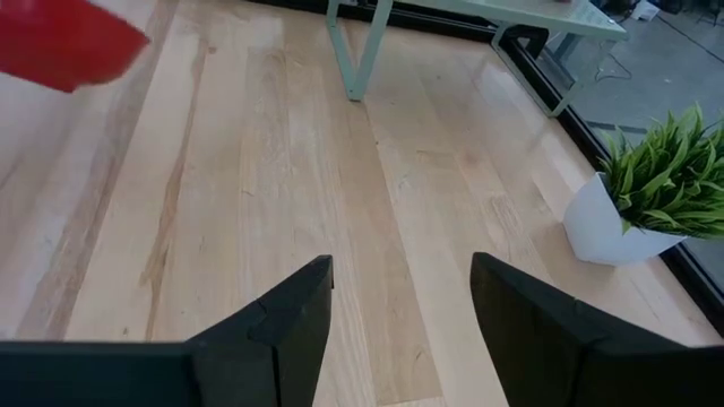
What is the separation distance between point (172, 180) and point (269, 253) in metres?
0.108

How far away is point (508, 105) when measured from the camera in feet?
1.737

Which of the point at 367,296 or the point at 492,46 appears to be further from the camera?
the point at 492,46

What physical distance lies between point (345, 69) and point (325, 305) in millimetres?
434

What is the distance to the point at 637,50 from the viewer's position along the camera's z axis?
3.518 meters

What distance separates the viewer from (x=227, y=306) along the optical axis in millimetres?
250

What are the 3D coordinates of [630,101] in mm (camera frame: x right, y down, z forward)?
(2065, -810, 2788)

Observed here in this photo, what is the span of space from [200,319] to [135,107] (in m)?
0.231

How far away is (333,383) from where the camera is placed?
23.5cm

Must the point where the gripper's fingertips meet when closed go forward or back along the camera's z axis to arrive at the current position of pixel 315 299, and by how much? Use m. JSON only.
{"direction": "back", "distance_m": 0.030}

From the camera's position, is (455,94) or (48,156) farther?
(455,94)

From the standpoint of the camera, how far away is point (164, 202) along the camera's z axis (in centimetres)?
29.1

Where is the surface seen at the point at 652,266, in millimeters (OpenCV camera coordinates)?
(306, 64, 382)

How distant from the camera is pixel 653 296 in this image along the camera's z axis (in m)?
0.353

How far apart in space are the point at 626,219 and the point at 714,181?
6.1 cm

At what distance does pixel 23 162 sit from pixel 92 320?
0.512 ft

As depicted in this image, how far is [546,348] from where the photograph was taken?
2.67 inches

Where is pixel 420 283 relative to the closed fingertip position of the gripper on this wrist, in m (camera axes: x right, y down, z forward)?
(0.036, 0.045, 0.191)

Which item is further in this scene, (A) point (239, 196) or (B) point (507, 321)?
(A) point (239, 196)

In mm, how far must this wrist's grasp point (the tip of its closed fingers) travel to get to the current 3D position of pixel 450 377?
186

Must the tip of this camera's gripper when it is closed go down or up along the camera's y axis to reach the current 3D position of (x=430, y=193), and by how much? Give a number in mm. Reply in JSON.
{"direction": "up", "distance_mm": 31}

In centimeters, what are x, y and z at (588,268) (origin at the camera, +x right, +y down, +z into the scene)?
(22.3, 6.2, 35.8)

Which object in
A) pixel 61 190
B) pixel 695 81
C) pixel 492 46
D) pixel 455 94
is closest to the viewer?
pixel 61 190

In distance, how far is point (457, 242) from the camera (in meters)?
0.338

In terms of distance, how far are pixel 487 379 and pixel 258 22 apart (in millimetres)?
516

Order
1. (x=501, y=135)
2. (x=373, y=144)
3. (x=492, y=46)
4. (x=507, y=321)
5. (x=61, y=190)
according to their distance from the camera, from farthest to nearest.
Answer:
(x=492, y=46)
(x=501, y=135)
(x=373, y=144)
(x=61, y=190)
(x=507, y=321)

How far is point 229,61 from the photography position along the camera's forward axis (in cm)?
43.4
